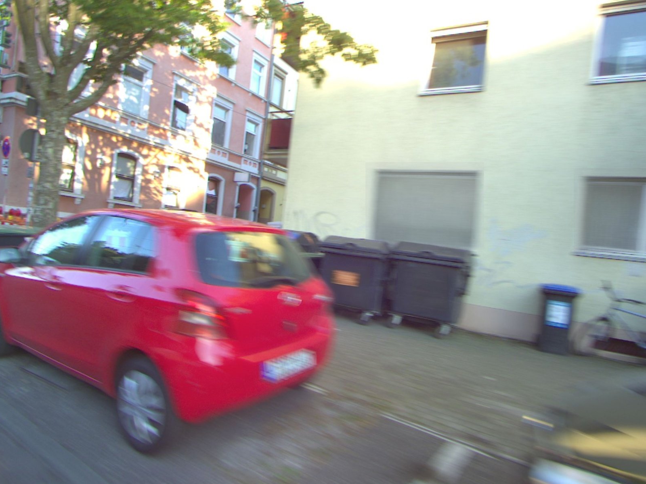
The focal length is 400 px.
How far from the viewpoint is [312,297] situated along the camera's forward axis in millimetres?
3163

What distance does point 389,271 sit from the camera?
698 centimetres

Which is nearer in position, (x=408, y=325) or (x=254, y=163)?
(x=408, y=325)

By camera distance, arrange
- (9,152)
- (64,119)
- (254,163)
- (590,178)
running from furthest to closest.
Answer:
(254,163)
(9,152)
(64,119)
(590,178)

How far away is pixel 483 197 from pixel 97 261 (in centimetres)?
632

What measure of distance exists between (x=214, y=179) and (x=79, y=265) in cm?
2046

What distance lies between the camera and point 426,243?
7743 mm

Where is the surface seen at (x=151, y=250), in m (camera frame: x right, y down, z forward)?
(-1.20, 0.06, 2.84)

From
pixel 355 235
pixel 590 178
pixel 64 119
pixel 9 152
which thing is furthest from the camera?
pixel 9 152

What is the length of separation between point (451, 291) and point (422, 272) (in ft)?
1.80

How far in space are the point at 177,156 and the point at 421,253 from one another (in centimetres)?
1709

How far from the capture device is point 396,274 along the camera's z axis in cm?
680

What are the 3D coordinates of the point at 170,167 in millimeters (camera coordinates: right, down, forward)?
(-7571, -3540, 20386)

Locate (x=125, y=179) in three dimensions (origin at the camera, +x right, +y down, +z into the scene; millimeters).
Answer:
(-8878, -2709, 18504)

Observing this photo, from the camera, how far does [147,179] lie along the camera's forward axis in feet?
63.1

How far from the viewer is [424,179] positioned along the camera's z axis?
26.1 feet

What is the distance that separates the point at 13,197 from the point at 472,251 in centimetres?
1600

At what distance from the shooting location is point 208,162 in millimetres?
22074

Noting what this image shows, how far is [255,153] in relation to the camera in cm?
2531

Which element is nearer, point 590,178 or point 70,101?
point 590,178

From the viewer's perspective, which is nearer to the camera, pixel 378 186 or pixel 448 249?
pixel 448 249

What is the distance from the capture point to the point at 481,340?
6.69 metres

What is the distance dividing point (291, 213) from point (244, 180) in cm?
1463
